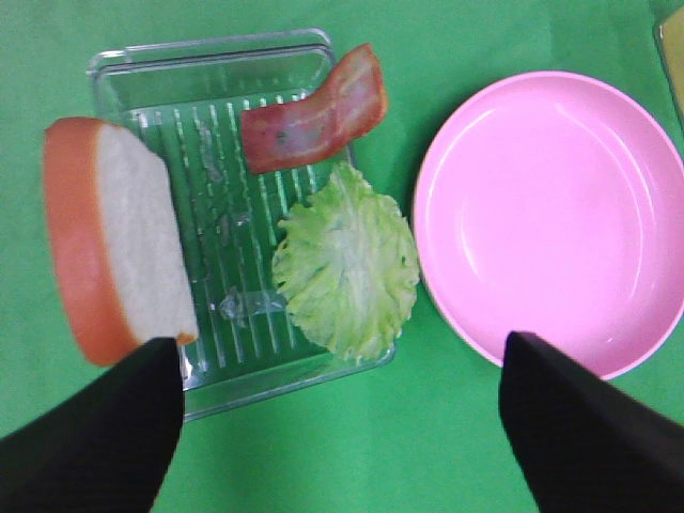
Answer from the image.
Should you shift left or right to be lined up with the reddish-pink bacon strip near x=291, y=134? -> left
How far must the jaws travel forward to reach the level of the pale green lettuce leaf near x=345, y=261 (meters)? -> 0.195
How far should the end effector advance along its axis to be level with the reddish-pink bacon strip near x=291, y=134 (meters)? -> 0.243
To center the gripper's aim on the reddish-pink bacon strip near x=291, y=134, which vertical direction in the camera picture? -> up
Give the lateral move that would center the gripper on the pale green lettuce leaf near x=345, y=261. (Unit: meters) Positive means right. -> 0.006
